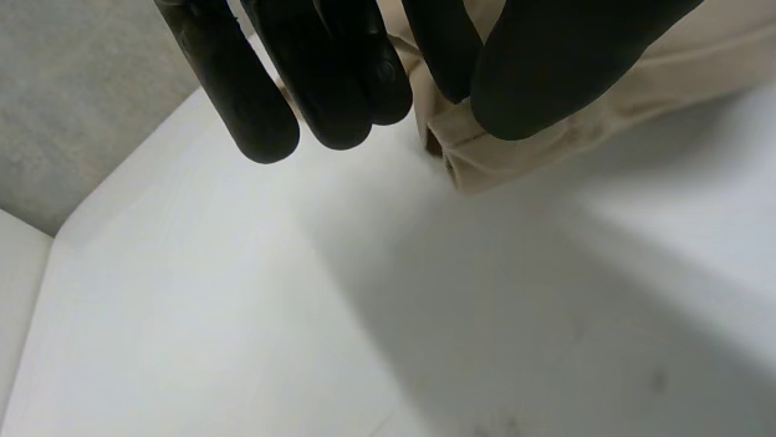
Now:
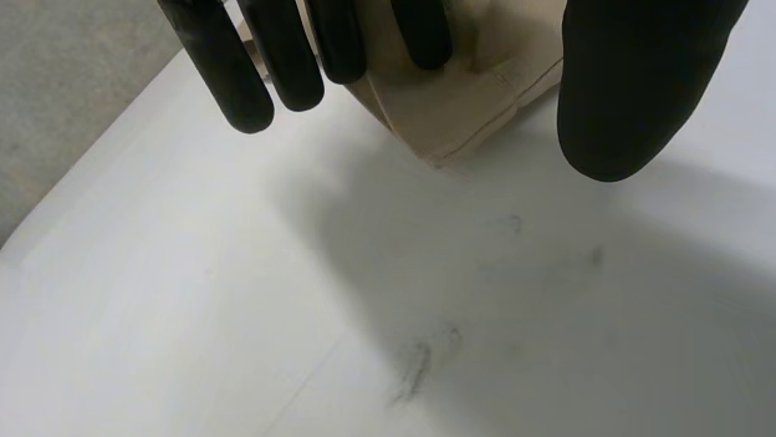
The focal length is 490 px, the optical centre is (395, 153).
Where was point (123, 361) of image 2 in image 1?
[184, 377]
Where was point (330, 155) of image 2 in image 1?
[390, 205]
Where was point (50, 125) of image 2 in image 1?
[111, 115]
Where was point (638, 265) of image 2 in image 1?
[700, 399]
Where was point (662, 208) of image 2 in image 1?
[727, 343]
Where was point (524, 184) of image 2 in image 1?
[587, 284]
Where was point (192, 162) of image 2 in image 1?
[250, 180]
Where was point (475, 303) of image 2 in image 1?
[534, 399]
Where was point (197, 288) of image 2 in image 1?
[256, 317]
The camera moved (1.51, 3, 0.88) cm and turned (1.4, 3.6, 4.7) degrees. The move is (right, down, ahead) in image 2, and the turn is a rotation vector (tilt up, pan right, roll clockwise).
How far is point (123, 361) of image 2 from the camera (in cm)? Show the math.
In image 1: (184, 377)
Lens distortion: small
With the camera's turn undone = (184, 377) rotated by (-1.4, -3.6, -4.7) degrees = (164, 417)
Disparity in y = 417 − 361 = 56 px
Pixels from centre = 417 − 153 = 264 px
Depth = (focal length × move down − pixels from centre × move ahead) / disparity = (490 × 3 − 264 × 0.88) / 56 = (1470 − 232.32) / 56 = 1237.68 / 56 = 22.1 cm
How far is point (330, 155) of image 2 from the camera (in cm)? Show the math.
In image 1: (390, 205)
Lens distortion: small
With the camera's turn undone = (390, 205) rotated by (-1.4, -3.6, -4.7) degrees = (364, 219)
Disparity in y = 219 − 155 = 64 px
Pixels from centre = 219 − 153 = 66 px
Depth = (focal length × move down − pixels from centre × move ahead) / disparity = (490 × 3 − 66 × 0.88) / 64 = (1470 − 58.08) / 64 = 1411.92 / 64 = 22.1 cm
